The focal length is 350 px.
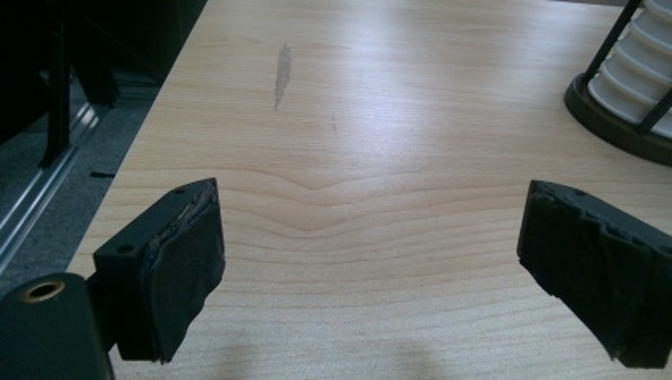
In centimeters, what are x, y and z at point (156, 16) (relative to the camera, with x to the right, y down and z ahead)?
(-64.4, -62.2, 122.1)

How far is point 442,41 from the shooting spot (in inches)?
12.10

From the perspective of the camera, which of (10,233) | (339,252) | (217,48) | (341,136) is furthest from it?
(10,233)

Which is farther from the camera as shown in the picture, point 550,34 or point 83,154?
point 83,154

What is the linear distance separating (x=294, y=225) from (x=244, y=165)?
0.05 meters

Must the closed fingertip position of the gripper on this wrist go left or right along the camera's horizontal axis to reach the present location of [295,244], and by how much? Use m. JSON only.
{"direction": "left", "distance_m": 0.027}

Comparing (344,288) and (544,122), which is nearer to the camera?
(344,288)

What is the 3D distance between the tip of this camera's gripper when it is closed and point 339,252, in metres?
0.04

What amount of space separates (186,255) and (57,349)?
0.03 metres

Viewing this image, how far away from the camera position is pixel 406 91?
24.2 cm

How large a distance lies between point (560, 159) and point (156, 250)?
222 mm

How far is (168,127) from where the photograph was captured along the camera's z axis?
0.19 metres

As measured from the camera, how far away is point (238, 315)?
0.407 feet

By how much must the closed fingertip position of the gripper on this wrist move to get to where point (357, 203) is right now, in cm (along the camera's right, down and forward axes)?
(0.1, -0.1, 5.3)

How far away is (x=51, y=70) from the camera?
3.526ft

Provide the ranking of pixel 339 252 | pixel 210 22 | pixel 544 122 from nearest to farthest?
pixel 339 252 < pixel 544 122 < pixel 210 22

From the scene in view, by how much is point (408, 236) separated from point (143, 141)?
14.4cm

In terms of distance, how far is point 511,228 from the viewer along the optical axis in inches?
6.43

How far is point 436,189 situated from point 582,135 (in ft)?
0.41

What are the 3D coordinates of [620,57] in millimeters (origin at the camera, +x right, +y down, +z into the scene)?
(181, -84, 217)

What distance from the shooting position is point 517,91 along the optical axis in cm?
25.8

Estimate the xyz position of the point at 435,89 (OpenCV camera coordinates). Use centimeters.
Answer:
(7.1, -7.3, 24.7)

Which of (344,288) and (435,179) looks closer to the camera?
(344,288)

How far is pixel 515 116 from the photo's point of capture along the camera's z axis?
0.765ft

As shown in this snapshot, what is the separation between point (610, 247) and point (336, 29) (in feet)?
0.94

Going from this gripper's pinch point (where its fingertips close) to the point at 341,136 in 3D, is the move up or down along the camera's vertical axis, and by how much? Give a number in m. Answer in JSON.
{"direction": "up", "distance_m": 0.038}

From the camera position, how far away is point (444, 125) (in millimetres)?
217
